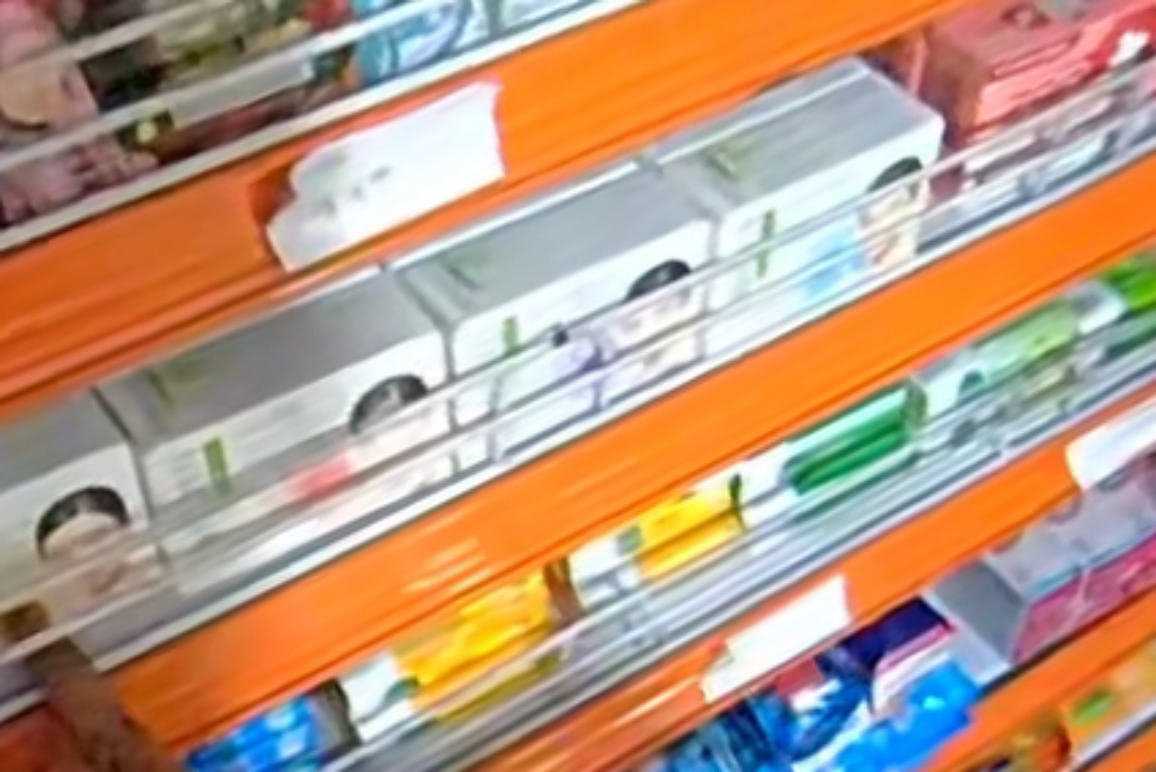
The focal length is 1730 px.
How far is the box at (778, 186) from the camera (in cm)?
56.8
